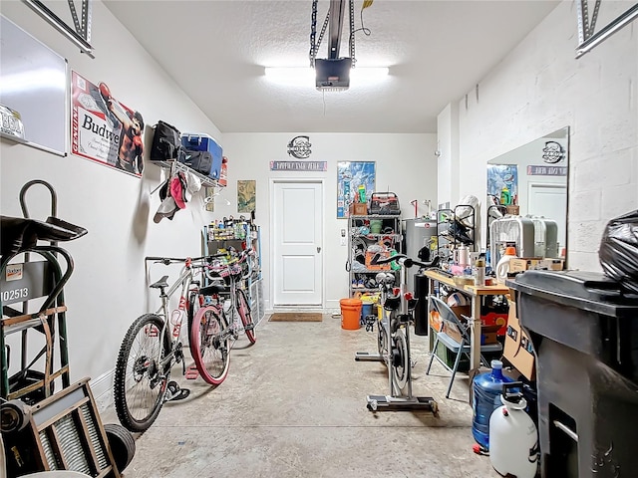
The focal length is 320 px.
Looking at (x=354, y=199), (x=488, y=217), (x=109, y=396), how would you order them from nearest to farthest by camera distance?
(x=109, y=396)
(x=488, y=217)
(x=354, y=199)

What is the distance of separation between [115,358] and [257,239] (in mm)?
2705

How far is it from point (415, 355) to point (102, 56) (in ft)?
12.0

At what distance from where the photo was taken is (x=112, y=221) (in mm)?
2348

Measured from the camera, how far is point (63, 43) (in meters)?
1.88

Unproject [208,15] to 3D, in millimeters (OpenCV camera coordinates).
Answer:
(-811, -1647, 2363)

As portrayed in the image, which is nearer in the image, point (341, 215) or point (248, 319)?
point (248, 319)

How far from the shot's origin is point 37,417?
1.24 m

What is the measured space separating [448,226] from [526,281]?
93.6 inches

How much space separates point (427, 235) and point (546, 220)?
1.90 metres

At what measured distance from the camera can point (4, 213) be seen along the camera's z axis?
1526 millimetres

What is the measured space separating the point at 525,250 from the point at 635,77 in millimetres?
1235

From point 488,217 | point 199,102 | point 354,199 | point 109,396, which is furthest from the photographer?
point 354,199

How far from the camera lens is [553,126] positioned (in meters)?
2.39

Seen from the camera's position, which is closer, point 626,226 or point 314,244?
point 626,226

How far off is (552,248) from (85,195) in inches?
128

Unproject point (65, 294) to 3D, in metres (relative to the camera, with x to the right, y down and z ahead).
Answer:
(-1.49, 0.33, 1.89)

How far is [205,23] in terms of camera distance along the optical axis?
2.45 metres

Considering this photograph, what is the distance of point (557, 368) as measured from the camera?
1.31 meters

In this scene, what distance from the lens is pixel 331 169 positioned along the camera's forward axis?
5.14m

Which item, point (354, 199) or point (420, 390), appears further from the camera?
point (354, 199)

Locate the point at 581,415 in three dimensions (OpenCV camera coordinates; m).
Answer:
(0.97, 0.65, 1.18)

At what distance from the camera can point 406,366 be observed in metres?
2.19
